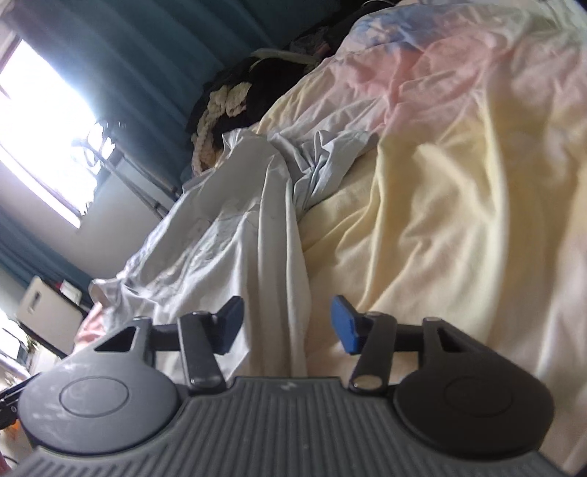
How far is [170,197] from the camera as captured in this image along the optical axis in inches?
52.00

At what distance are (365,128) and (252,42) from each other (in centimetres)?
141.0

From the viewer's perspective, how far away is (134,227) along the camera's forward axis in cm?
156.6

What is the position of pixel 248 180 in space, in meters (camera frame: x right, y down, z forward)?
(-0.053, -0.078, 0.369)

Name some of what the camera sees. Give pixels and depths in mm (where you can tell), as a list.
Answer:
- bedspread [458,183]: 170 mm
- white garment [235,238]
- bright window [40,121]

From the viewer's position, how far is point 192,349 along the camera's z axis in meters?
0.071

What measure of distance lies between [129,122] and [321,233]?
1499 millimetres

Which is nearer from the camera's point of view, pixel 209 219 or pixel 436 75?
pixel 436 75

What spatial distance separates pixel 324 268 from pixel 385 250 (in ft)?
0.172

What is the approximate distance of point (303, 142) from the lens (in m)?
0.376

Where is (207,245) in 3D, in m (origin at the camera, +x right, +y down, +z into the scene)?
(-0.095, 0.010, 0.316)

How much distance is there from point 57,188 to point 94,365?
2.061 m

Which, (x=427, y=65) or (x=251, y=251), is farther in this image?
(x=427, y=65)

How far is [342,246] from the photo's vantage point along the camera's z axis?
217 mm

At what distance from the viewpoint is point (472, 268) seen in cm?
13.1

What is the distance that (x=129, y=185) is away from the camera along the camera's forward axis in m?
1.167

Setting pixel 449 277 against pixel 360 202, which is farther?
pixel 360 202

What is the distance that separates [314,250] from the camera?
0.232 m
